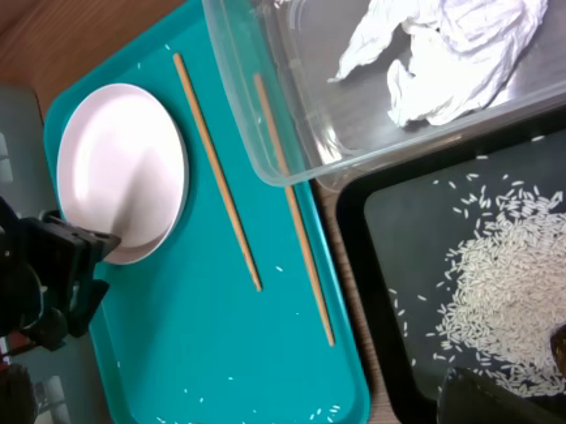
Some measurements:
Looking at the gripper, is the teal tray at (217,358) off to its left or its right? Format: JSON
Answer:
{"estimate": "left"}
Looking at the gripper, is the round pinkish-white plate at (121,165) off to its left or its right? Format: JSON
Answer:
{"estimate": "left"}
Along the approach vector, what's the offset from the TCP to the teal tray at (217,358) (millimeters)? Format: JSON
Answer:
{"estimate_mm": 256}
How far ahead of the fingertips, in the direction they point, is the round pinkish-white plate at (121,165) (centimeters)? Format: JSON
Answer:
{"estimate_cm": 37.8}
